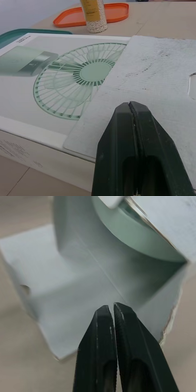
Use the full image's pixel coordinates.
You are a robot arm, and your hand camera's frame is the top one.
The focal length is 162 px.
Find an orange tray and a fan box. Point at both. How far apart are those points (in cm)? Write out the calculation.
Orange tray: at (117, 9), depth ≈ 58.5 cm
Fan box: at (52, 74), depth ≈ 15.7 cm
Gap in the image plane ≈ 30.7 cm
Depth gap = 58.5 − 15.7 = 42.8 cm
Distance = √(gap in the image plane² + depth gap²) = √(30.7² + 42.8²) = 52.7 cm
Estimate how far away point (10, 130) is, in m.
0.11
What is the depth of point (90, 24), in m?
0.43
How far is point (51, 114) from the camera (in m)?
0.12
